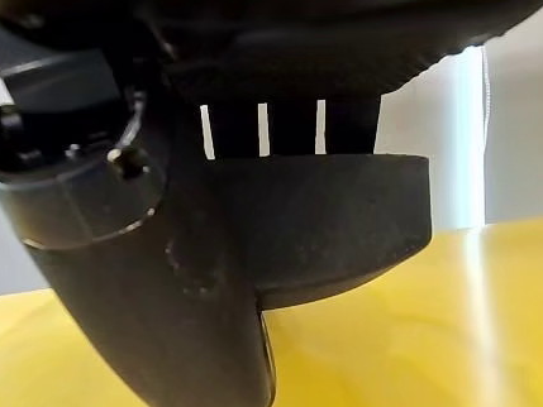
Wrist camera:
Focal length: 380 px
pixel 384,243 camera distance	83 mm.
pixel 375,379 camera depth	180 mm.
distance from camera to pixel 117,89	52 mm.
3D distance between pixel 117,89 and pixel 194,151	14 mm.
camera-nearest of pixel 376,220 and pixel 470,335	Pixel 376,220.
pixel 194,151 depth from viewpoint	60 mm.
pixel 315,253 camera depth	76 mm.
